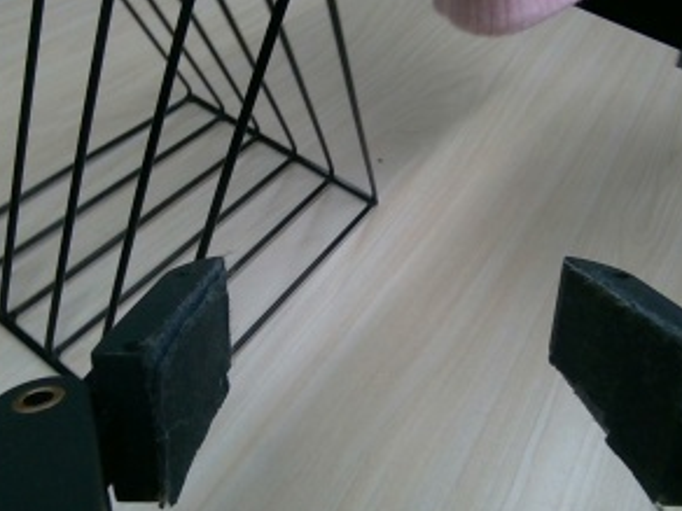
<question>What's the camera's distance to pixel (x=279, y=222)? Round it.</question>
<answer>Along the camera's viewing axis, pixel (x=279, y=222) is 12 in out.</answer>
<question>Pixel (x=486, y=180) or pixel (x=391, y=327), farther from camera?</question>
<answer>For pixel (x=486, y=180) versus pixel (x=391, y=327), the deeper object is pixel (x=486, y=180).</answer>
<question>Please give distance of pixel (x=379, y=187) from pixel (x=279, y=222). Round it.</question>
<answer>The direct distance between pixel (x=379, y=187) and pixel (x=279, y=222) works out to 3 in.</answer>
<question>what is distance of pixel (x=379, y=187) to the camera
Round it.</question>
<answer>In camera coordinates, pixel (x=379, y=187) has a depth of 13 in.</answer>
